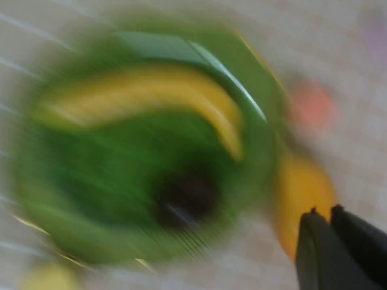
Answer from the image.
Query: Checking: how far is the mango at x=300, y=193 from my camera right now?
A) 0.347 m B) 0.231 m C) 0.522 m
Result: A) 0.347 m
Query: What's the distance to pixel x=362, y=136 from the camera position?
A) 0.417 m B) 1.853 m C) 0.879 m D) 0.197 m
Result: A) 0.417 m
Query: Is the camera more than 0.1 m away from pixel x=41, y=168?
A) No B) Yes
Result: B) Yes
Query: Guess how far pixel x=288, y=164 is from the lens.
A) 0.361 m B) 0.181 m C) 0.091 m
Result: A) 0.361 m
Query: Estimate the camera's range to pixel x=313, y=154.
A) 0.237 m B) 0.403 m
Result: B) 0.403 m
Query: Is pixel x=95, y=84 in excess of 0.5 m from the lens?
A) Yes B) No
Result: B) No
